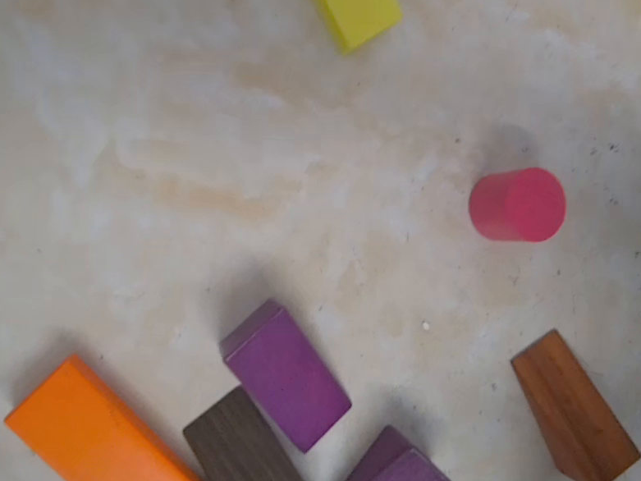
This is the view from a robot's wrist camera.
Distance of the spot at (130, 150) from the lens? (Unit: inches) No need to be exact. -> 9 inches
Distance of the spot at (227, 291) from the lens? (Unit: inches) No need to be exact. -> 9 inches
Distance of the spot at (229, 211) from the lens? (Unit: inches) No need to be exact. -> 9 inches
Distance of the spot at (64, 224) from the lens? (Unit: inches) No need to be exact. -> 8 inches
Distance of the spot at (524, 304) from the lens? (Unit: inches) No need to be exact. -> 11 inches
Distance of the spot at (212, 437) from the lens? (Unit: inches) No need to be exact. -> 9 inches
